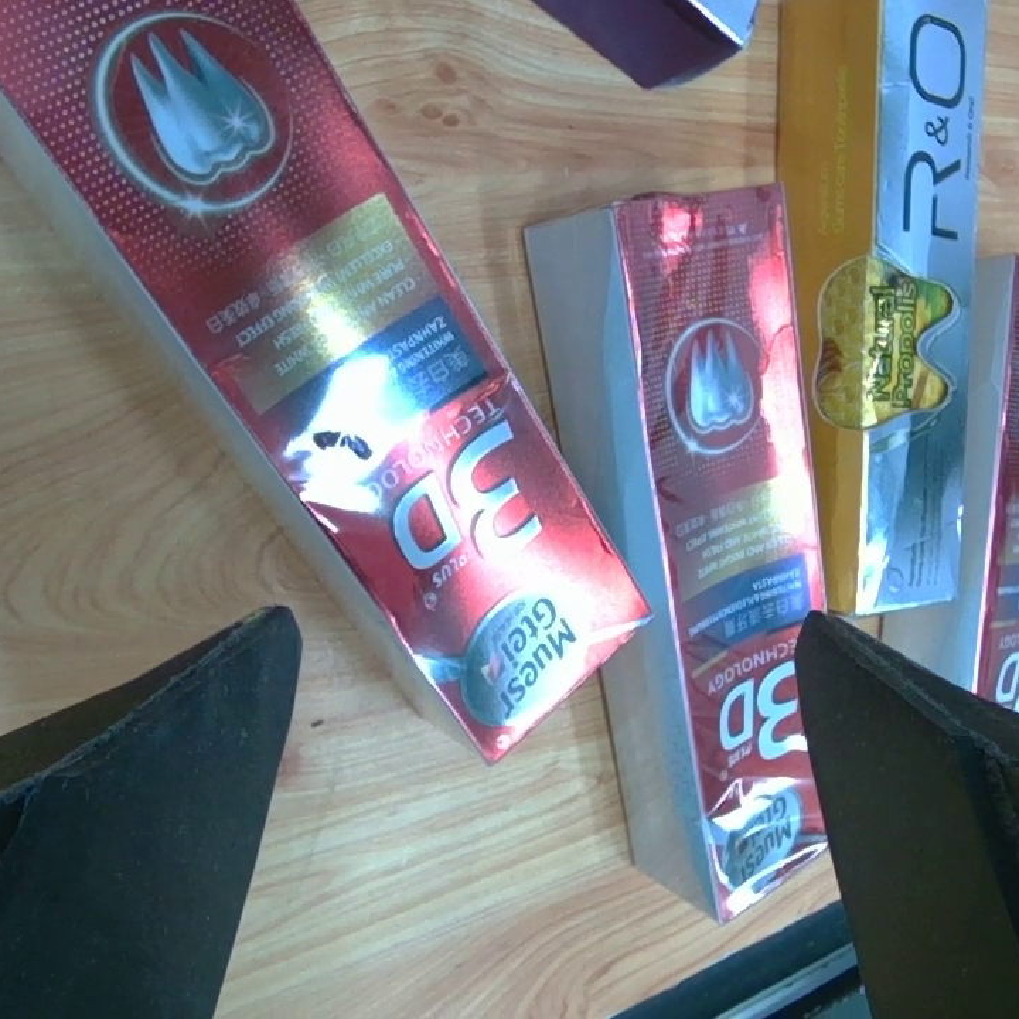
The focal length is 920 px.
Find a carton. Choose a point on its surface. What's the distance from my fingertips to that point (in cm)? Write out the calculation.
Where the fingertips would meet: at (546, 635), depth ≈ 14.9 cm
Carton: at (660, 271), depth ≈ 22.1 cm
Forward = object depth − fingertip depth = 22.1 − 14.9 = 7.2 cm
Right of the fingertips ≈ 2.7 cm
Down from the fingertips ≈ -7.9 cm
Distance = √(forward² + right² + down²) = √(7.2² + 2.7² + (-7.9)²) = 11.0 cm
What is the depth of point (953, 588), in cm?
28.7
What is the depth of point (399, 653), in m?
0.20
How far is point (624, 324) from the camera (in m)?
0.22
